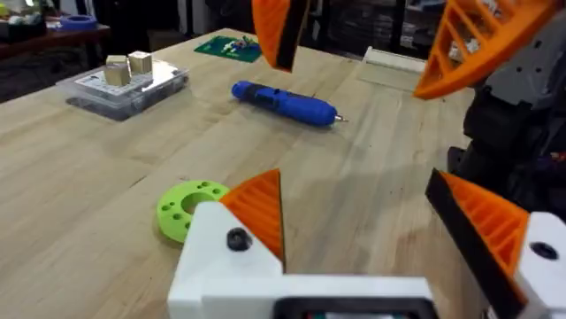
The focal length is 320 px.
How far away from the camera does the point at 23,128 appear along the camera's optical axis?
1.515 feet

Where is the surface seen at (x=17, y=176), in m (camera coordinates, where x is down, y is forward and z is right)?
(0.017, 0.386, -0.316)

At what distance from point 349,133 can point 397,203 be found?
0.559ft

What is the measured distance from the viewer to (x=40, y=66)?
2.457m

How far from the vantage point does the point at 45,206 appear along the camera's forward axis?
35.4 cm

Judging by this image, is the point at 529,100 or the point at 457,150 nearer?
the point at 529,100

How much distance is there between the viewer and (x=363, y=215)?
403 mm

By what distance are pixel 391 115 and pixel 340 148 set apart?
184mm

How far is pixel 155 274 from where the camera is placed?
0.306 metres

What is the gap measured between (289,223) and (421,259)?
0.152 m

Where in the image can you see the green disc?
(187, 208)

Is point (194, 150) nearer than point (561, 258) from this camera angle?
No

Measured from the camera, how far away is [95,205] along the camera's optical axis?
0.365 m

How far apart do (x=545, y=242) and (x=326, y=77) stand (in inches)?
27.92

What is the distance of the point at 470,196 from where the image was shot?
0.387ft

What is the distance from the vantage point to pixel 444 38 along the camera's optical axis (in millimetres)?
160

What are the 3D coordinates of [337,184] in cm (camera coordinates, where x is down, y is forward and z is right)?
(3.0, 44.4, 7.9)

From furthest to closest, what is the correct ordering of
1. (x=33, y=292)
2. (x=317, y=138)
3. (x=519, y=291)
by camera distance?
(x=317, y=138) > (x=33, y=292) > (x=519, y=291)
